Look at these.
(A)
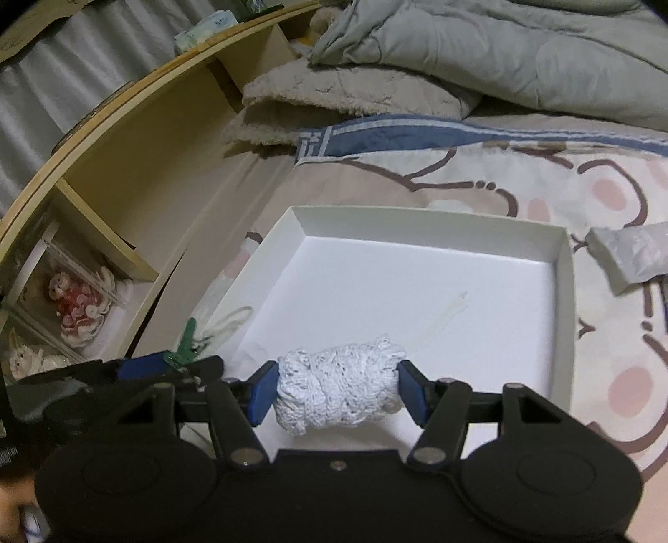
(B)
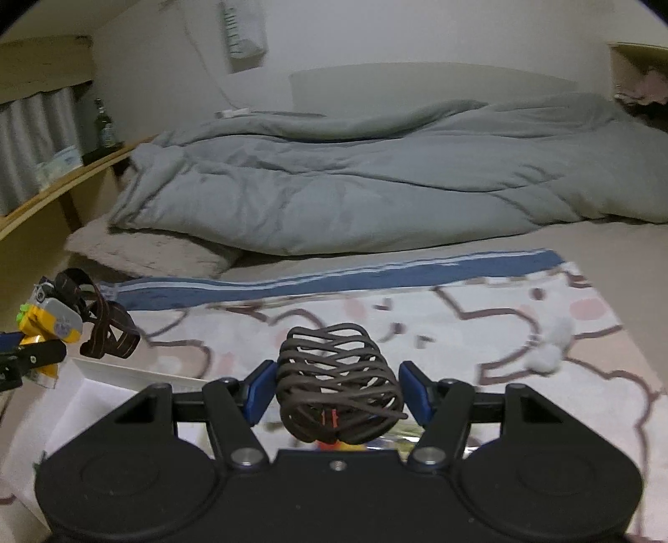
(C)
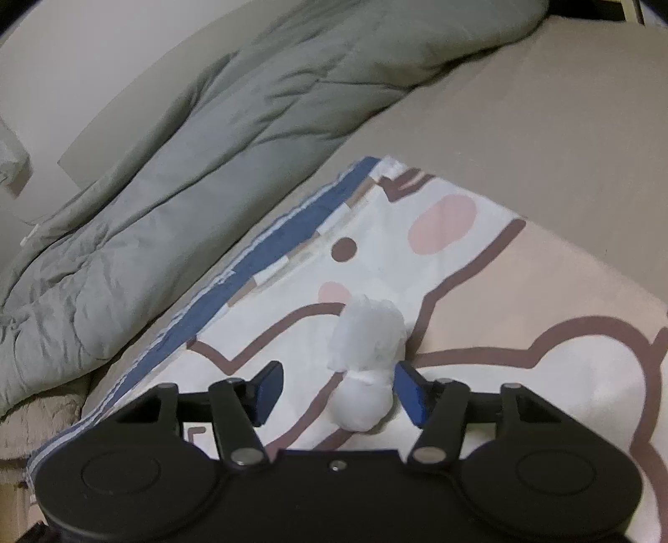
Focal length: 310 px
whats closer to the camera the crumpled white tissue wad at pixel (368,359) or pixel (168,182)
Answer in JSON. {"value": "crumpled white tissue wad at pixel (368,359)"}
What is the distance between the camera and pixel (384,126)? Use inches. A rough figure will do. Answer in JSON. {"value_in": 17}
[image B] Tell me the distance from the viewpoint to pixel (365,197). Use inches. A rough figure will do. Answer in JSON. {"value_in": 24}
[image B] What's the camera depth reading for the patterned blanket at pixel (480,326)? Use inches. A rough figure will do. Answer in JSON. {"value_in": 16}
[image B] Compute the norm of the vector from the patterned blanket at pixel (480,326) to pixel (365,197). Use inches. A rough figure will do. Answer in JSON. {"value_in": 14}
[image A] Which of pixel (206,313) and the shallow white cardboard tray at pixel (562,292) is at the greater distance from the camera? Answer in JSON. {"value": "pixel (206,313)"}
